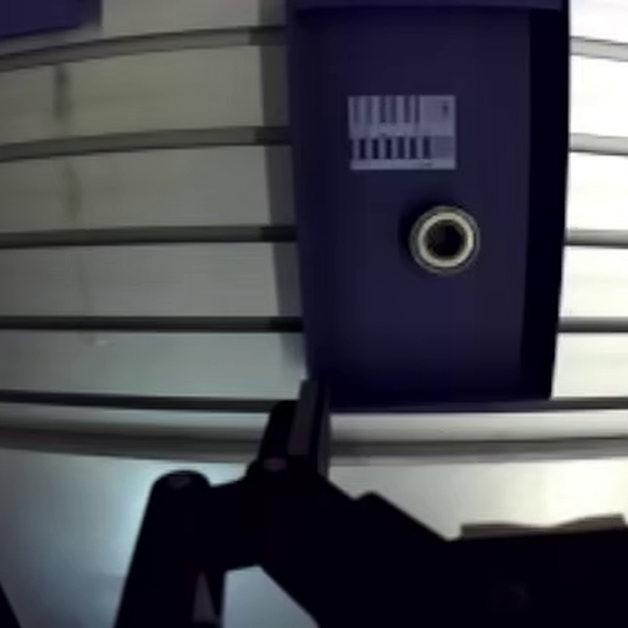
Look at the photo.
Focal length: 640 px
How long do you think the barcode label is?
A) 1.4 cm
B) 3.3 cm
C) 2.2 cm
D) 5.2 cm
D
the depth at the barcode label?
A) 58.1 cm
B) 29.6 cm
B
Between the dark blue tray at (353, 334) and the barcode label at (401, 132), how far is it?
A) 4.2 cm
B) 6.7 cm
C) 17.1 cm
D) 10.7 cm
D
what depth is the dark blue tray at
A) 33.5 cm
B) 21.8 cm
A
